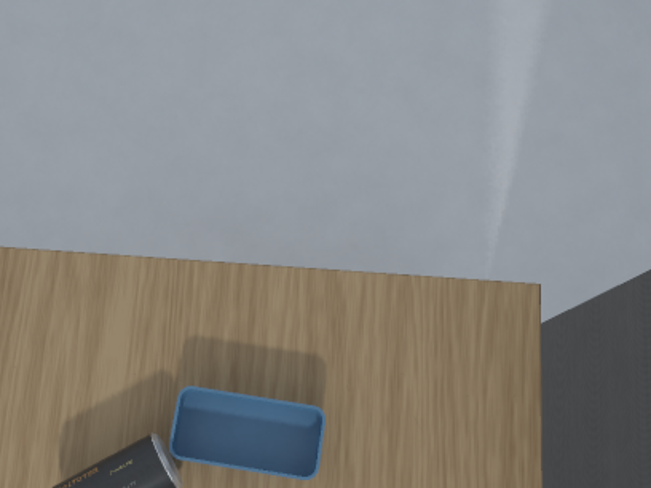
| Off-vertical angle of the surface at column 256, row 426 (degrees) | 90 deg |
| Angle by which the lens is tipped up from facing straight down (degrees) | 16 deg |
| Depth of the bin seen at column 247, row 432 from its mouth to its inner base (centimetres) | 3.9 cm |
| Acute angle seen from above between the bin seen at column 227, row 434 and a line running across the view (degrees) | 8 deg |
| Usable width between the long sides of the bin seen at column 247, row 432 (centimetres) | 6.9 cm |
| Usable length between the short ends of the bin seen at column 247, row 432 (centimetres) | 14.9 cm |
